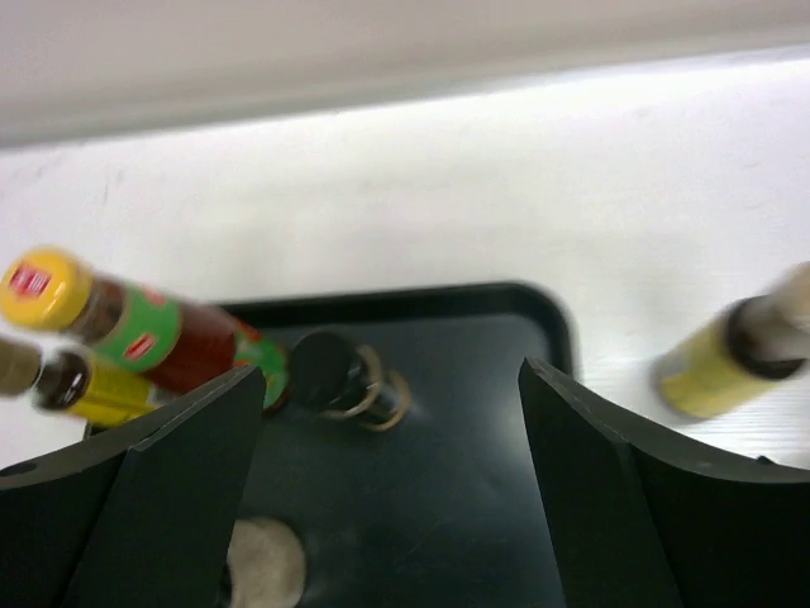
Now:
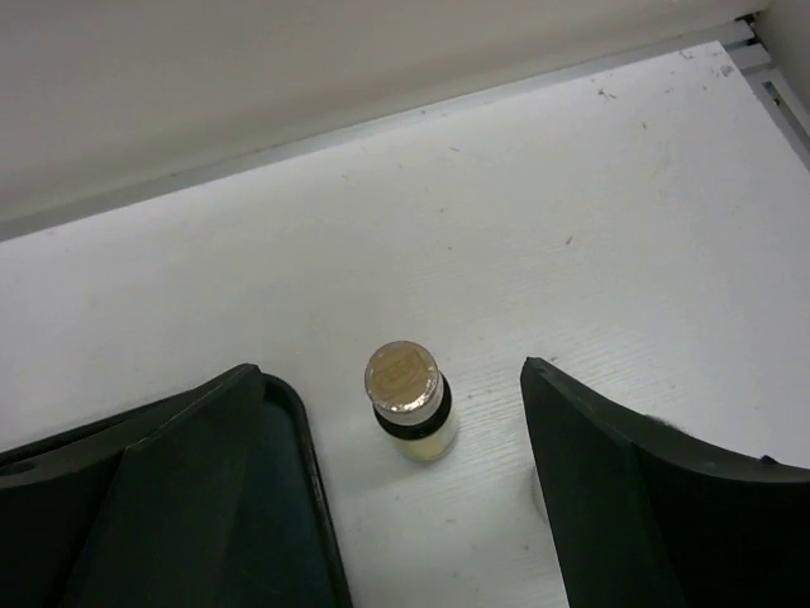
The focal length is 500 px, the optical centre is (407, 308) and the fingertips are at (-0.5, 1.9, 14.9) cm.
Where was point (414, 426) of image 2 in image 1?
[776, 363]
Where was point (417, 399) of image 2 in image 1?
out of view
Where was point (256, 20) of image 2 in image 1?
out of view
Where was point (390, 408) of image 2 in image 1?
[801, 326]
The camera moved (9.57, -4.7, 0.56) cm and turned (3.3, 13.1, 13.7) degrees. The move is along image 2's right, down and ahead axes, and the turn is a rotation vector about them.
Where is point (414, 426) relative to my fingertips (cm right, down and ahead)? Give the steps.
Match in image 1: (776, 363)
Lens distortion: small
With the camera's turn undone = (776, 363) rotated by (-3.3, -13.1, -13.7) degrees = (629, 318)
Parallax in x = 629 - 414 = 215 px
Pixels from centre = 629 - 407 = 222 px
Depth = (focal length × move right - pixels from centre × move ahead) / parallax = (500 × 9.57 - 222 × 0.56) / 215 = (4785 - 124.32) / 215 = 4660.68 / 215 = 21.7 cm
Right of the camera = (x - centre x) × depth / focal length = (414 - 407) × 21.7 / 500 = 0.3 cm
Down from the camera = (y - centre y) × depth / focal length = (426 - 308) × 21.7 / 500 = 5.1 cm
Offset = (right, down, depth) - fingertips = (0.3, 5.1, 21.7) - (-0.5, 1.9, 14.9) = (0.8, 3.2, 6.8) cm
Is that point where the fingertips would close? no
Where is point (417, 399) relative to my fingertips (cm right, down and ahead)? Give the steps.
Match in image 1: out of view, so can't triangulate
Depth by eye ≈ 18.0 cm
Right of the camera = (x - centre x) × depth / focal length = (417 - 407) × 18.0 / 500 = 0.4 cm
Down from the camera = (y - centre y) × depth / focal length = (399 - 308) × 18.0 / 500 = 3.3 cm
Offset = (right, down, depth) - fingertips = (0.4, 3.3, 18.0) - (-0.5, 1.9, 14.9) = (0.9, 1.4, 3.1) cm
Is that point where the fingertips would close? no
